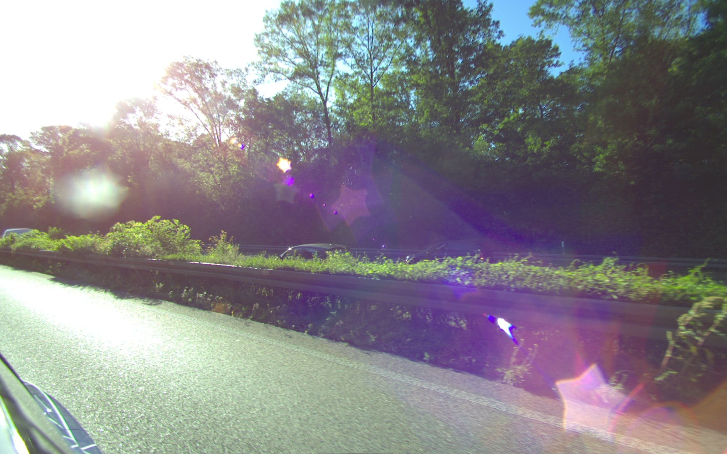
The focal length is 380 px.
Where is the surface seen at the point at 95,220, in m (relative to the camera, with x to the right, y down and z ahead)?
(-34.90, -0.75, 50.29)

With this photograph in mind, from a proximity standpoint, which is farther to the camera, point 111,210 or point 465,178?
point 111,210

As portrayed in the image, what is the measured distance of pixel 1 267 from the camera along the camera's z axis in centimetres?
1709

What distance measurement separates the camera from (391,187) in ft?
78.5

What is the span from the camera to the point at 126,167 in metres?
66.6

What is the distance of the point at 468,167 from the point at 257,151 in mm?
33971

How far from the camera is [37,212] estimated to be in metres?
67.1

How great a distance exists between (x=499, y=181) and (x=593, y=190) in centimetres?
453

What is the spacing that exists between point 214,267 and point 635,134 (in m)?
19.1

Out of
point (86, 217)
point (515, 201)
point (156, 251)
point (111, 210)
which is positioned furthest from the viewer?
point (86, 217)

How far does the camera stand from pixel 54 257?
15.1m

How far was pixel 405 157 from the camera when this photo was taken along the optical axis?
25.4 metres

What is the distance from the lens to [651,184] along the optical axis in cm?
1794

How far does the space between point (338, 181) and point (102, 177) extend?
45024mm

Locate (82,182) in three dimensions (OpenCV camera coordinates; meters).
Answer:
(-39.12, -5.96, 53.63)

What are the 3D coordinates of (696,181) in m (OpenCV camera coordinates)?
(14.34, -1.85, 16.02)

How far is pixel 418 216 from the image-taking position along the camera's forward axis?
24.8 metres

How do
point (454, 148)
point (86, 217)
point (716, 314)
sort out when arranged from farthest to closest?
1. point (86, 217)
2. point (454, 148)
3. point (716, 314)

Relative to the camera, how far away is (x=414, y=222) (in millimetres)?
24887

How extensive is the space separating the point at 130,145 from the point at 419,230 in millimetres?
52583

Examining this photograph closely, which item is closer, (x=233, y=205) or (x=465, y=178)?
(x=465, y=178)

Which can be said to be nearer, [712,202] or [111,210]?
[712,202]

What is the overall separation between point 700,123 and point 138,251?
20951 mm
